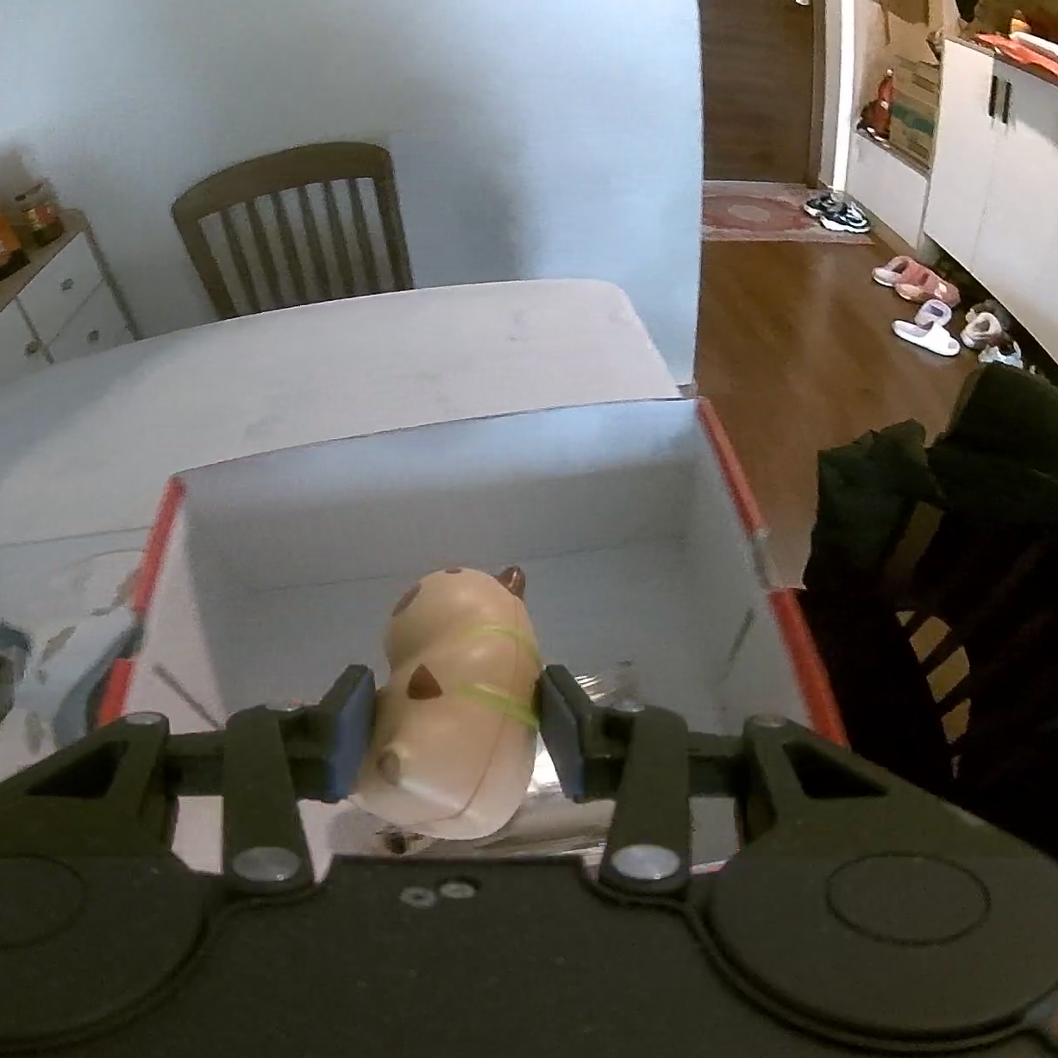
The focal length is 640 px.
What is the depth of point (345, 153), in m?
1.019
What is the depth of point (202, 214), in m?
1.078
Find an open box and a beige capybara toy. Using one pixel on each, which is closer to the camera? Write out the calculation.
Open box: pixel (456, 492), depth ≈ 33.5 cm
Beige capybara toy: pixel (456, 699), depth ≈ 12.5 cm
Depths: 12.5 < 33.5
Answer: beige capybara toy
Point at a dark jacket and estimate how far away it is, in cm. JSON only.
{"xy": [991, 579], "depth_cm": 48.1}
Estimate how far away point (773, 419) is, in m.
1.482
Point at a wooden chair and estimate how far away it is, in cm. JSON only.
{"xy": [297, 225], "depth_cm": 116.2}
